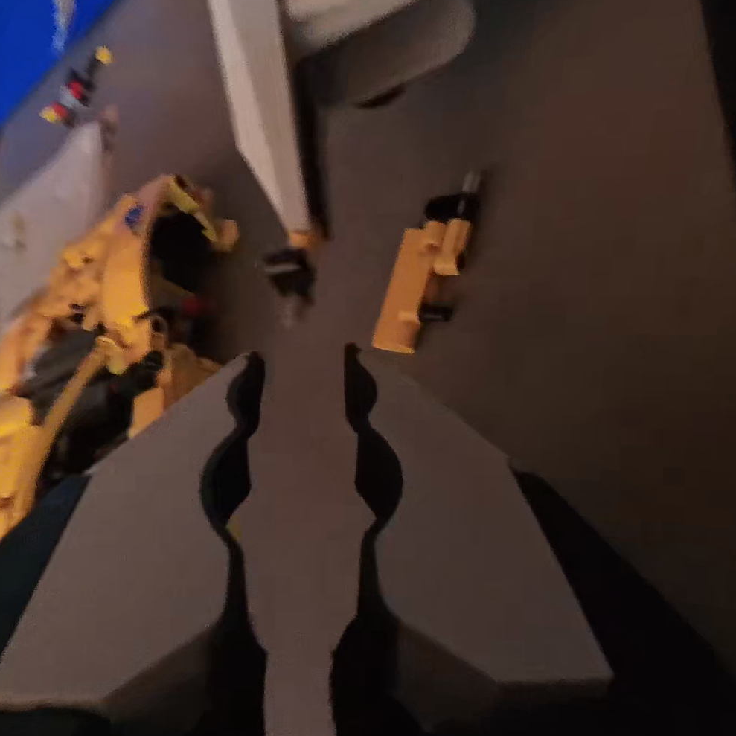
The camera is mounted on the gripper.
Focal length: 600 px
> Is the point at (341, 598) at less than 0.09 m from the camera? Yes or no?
no
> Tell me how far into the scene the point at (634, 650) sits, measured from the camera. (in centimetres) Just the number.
6.9
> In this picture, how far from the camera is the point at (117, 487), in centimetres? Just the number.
8.7
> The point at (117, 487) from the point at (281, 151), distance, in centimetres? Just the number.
8.8
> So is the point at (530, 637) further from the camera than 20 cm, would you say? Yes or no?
no
